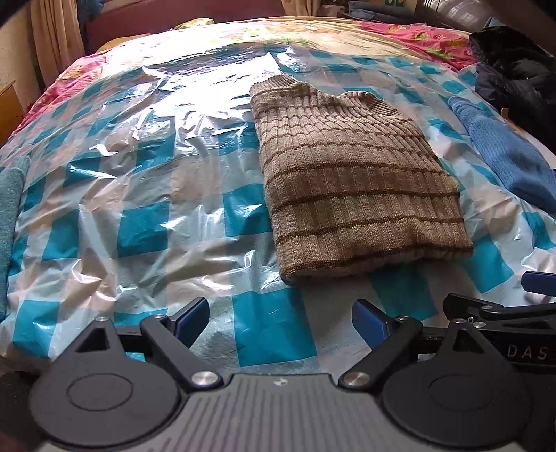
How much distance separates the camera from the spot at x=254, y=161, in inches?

About 10.7 in

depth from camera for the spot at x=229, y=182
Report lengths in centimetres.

About 25.9 cm

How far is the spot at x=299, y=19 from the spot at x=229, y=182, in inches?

About 47.2 in

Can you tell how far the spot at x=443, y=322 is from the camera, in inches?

About 7.0 in

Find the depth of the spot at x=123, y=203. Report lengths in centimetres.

About 24.2 cm

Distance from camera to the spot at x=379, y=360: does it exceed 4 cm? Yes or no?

Yes

